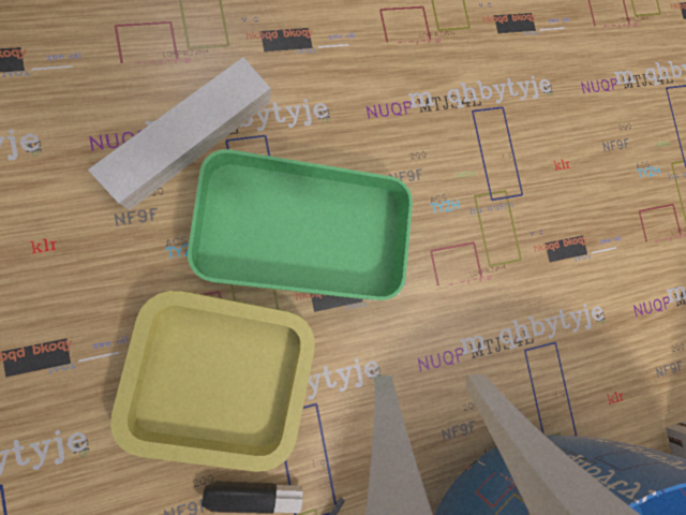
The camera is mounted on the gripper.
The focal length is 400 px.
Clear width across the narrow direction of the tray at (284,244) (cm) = 7.1
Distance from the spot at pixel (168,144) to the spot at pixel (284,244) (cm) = 8.5
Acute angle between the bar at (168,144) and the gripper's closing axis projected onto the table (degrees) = 42
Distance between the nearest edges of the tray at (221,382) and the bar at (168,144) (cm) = 5.3
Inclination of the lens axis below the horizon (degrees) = 78
